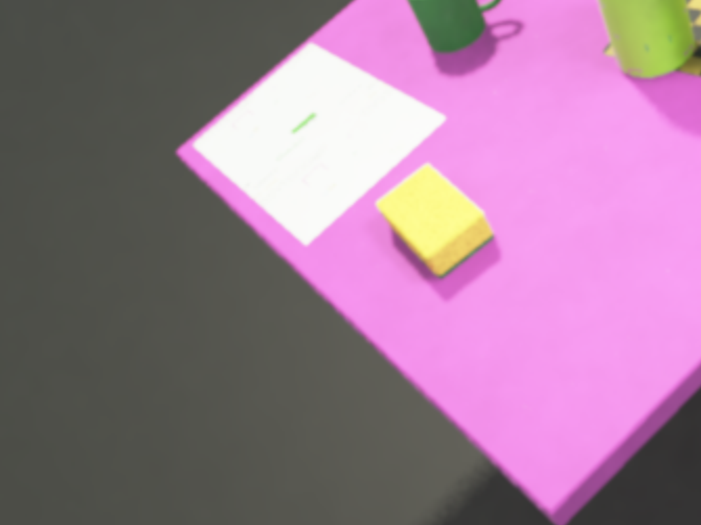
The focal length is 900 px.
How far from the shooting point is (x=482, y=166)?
0.919m

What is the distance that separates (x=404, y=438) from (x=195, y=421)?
1.539 feet

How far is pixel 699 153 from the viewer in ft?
2.652

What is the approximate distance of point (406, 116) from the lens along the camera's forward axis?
1.019 metres

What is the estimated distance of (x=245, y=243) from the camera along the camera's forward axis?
2086mm

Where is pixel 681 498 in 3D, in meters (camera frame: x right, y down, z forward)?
(0.479, 0.341, 1.323)

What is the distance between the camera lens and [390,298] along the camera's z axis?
0.866m

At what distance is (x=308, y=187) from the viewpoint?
1018mm

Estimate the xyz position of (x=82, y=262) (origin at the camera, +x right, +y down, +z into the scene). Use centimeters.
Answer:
(-69.3, -0.1, 232.1)

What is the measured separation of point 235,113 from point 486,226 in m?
0.467

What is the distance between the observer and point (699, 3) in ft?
3.031

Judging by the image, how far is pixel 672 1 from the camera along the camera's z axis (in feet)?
2.700

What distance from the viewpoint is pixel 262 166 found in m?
1.080

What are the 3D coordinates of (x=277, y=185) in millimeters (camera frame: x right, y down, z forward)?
(-86, -91, 1045)
